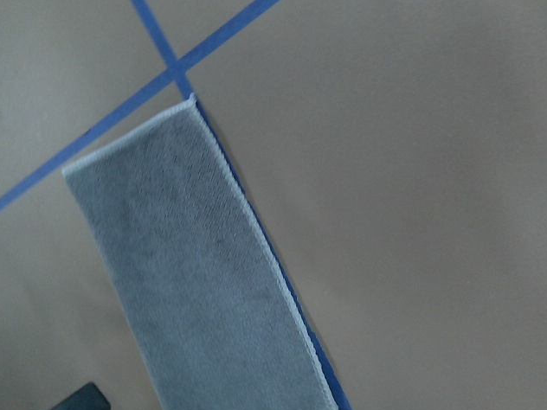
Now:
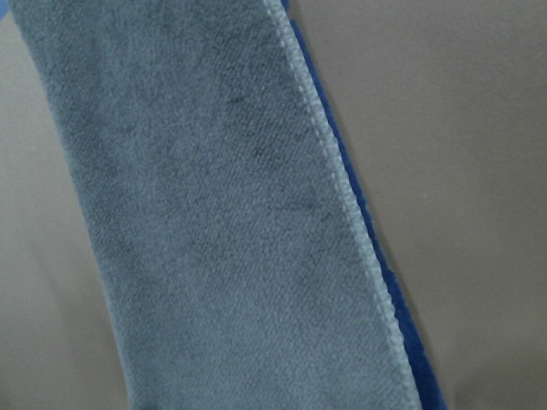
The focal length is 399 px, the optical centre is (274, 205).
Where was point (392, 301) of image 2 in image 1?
[314, 346]
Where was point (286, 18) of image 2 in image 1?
[244, 199]
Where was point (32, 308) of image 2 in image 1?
[78, 371]
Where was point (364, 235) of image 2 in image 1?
[296, 312]
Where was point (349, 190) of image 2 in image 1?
[286, 289]
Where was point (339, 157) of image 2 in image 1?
[280, 272]
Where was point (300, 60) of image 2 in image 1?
[254, 221]
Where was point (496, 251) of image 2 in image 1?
[359, 316]
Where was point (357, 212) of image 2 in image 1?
[292, 300]
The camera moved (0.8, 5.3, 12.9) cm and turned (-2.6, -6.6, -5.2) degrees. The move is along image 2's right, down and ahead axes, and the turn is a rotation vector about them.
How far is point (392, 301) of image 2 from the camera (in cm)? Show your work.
Same point in image 1: (314, 346)
Lens distortion: small
Corrected for the turn = (314, 346) rotated by (2.6, 6.6, 5.2) degrees = (348, 333)
Parallax in x = 348 − 392 = -44 px
Pixels from centre = 348 − 274 = 74 px
Depth = (focal length × move right − pixels from centre × move ahead) ÷ parallax = (399 × 0.8 − 74 × 12.9) ÷ (-44) = (319.2 − 954.6) ÷ (-44) = -635.4 ÷ (-44) = 14.4 cm
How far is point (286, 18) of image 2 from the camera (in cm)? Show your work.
Same point in image 1: (244, 199)
Lens distortion: small
Corrected for the turn = (244, 199) rotated by (2.6, 6.6, 5.2) degrees = (291, 180)
Parallax in y = 180 − 18 = 162 px
Pixels from centre = 180 − 205 = -25 px
Depth = (focal length × move down − pixels from centre × move ahead) ÷ parallax = (399 × 5.3 − (-25) × 12.9) ÷ 162 = (2114.7 − (-322.5)) ÷ 162 = 2437.2 ÷ 162 = 15.0 cm
